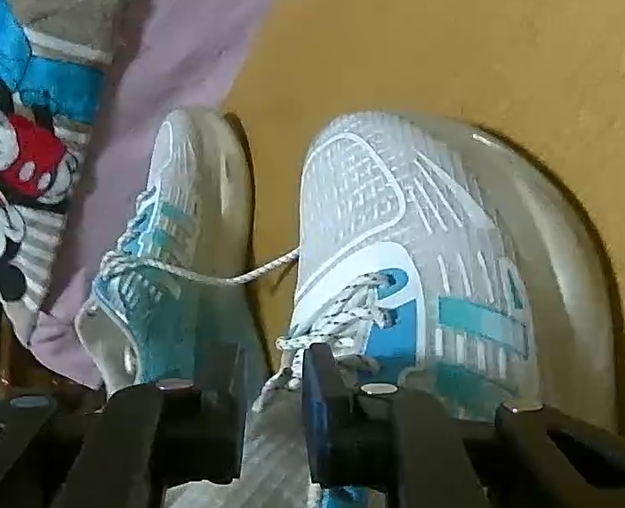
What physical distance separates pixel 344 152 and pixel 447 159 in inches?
1.66

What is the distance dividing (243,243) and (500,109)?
0.777ft

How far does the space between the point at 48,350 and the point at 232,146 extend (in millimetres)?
457

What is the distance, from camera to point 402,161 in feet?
0.714

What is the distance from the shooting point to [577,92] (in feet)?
0.710

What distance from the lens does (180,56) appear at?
1.802 feet

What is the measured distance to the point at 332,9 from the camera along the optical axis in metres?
0.377

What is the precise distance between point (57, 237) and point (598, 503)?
2.315 ft

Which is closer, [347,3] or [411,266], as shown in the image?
[411,266]

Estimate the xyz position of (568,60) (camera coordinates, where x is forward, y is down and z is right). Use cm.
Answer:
(22.0, -6.8, 9.4)

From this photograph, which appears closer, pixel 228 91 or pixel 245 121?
pixel 245 121

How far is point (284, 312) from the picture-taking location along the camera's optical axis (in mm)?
401

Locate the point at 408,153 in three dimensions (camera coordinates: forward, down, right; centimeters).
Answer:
(21.9, -3.3, 3.2)

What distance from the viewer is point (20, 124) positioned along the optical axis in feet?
1.939

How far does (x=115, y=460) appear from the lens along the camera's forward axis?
78 millimetres

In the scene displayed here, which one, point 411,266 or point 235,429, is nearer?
point 235,429

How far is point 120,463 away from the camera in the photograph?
77 millimetres

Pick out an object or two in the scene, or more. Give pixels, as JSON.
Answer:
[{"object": "loose white lace", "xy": [227, 278]}]
